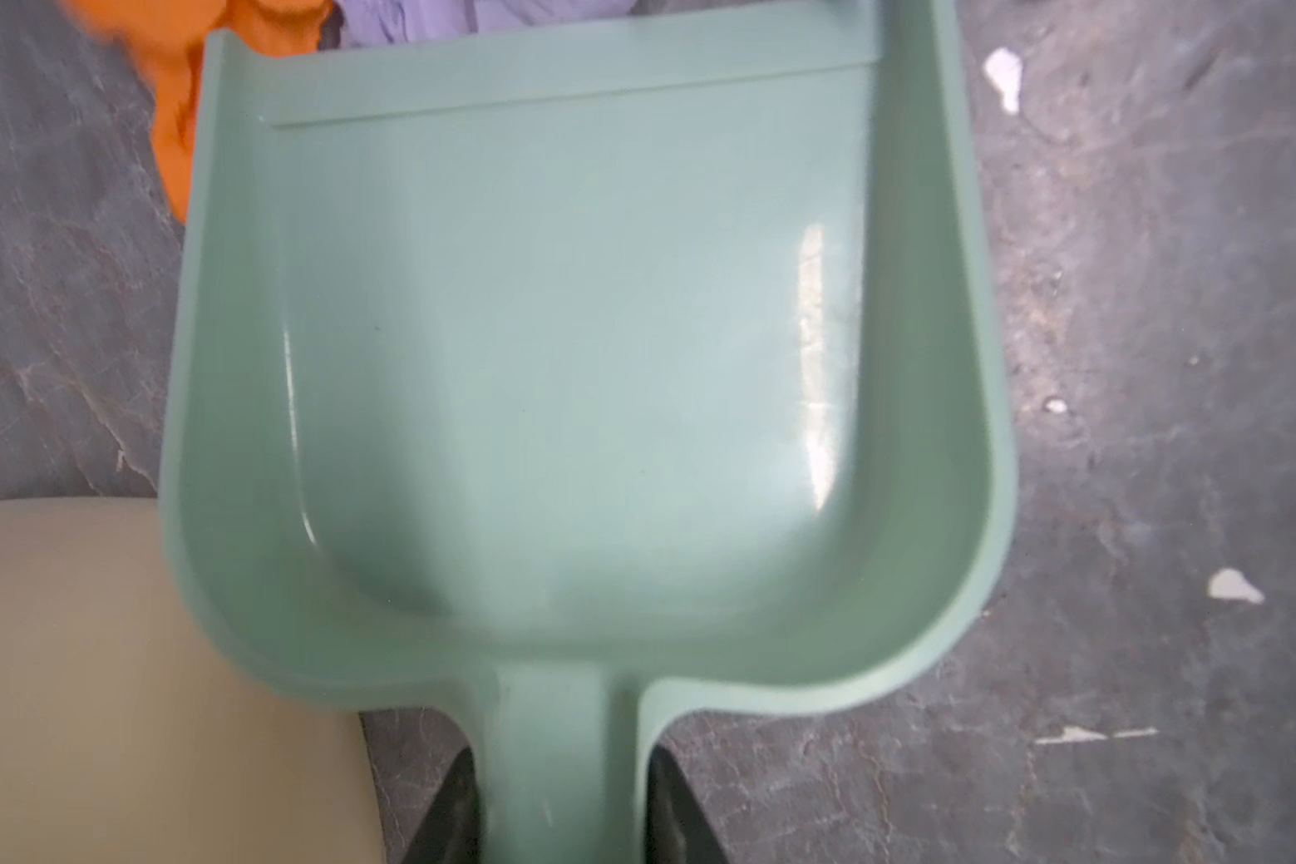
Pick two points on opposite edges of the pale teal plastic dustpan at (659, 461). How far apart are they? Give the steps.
True size ~ 13.4 cm
Edges: (164, 518), (1009, 421)
Size in the image = sqrt((1009 - 164)**2 + (518 - 421)**2) = 851 px
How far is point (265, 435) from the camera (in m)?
0.114
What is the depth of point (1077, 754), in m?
0.142
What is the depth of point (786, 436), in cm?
11.4
